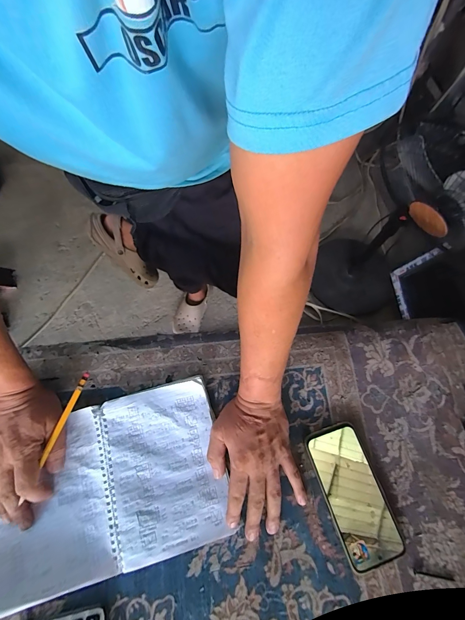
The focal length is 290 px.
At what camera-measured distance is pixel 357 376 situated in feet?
1.436

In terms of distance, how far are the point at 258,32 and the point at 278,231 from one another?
10.3 cm

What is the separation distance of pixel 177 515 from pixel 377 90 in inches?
17.78

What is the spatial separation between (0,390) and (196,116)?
0.401m

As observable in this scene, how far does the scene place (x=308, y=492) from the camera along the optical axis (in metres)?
0.386

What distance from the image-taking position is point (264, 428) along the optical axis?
1.237 feet

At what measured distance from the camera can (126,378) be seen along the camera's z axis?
0.431 meters

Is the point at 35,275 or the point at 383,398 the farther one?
the point at 35,275

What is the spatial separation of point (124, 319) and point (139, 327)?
78mm

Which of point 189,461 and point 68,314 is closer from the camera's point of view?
point 189,461

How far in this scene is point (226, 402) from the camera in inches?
16.76

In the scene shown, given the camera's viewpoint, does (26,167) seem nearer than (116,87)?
No

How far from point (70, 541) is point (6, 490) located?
10.0cm

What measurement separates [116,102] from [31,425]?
37.5 cm

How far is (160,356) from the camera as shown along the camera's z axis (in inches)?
17.49

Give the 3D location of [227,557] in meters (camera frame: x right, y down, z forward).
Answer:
(-0.006, 0.308, 0.361)

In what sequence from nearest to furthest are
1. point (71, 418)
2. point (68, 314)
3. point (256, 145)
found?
point (256, 145) < point (71, 418) < point (68, 314)

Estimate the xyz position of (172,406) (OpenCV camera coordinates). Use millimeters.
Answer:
(-85, 138, 412)

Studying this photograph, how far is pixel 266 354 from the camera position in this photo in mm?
319

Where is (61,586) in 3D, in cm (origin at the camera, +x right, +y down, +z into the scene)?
(-19.6, 31.7, 33.2)

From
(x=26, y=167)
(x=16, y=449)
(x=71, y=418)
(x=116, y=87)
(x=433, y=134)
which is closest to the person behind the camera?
(x=116, y=87)

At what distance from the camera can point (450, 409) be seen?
1.393ft

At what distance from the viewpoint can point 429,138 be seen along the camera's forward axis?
0.545 metres
